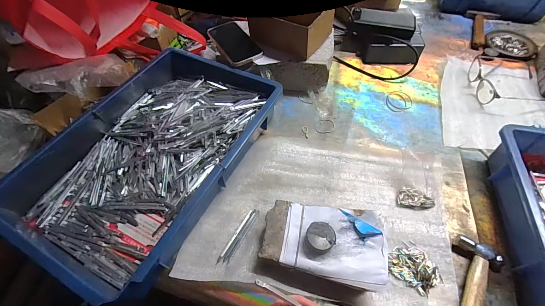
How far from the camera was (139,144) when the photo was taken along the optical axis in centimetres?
46.3

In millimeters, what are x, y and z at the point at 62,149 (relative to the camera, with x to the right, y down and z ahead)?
(-356, -6, 440)

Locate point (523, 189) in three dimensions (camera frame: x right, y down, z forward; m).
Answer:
(0.347, 0.050, 0.359)

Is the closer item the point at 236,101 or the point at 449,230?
the point at 449,230

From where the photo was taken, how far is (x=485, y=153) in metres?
0.474

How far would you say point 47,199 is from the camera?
422 mm

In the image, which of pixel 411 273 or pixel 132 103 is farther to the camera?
pixel 132 103

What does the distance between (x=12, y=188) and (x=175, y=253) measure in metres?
0.260

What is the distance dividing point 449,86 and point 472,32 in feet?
0.801

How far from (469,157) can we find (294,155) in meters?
0.318

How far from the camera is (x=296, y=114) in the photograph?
1.795 ft

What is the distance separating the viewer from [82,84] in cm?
48.8

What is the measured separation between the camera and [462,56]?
61.3cm

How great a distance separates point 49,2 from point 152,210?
15.34 inches

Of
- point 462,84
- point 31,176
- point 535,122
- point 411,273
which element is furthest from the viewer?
point 462,84

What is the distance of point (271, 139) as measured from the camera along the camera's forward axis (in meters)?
0.483

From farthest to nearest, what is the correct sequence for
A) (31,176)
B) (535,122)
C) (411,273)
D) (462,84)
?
(462,84) → (535,122) → (31,176) → (411,273)

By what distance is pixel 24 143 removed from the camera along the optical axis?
51.3 centimetres

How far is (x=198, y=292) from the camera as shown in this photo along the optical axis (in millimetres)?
376

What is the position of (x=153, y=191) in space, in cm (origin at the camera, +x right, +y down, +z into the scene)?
(-20.0, 6.4, 43.6)

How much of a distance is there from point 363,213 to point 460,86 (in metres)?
0.409

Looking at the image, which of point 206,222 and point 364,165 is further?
point 364,165
